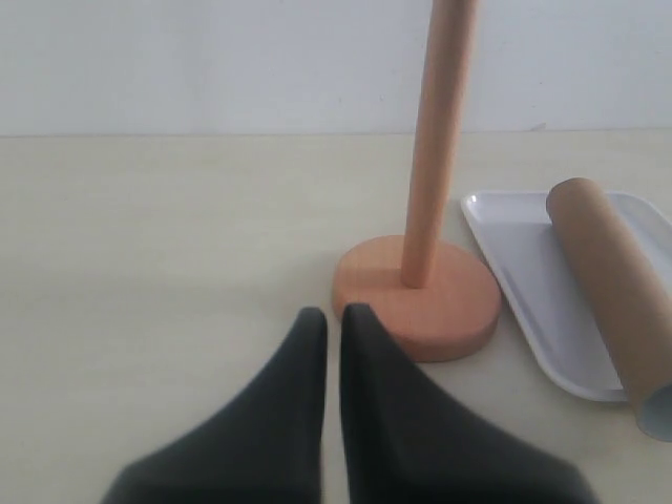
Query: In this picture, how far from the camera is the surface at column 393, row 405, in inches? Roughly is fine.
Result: 3
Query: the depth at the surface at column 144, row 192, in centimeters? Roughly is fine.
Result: 54
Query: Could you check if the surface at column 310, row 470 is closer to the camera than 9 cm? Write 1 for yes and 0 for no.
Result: 1
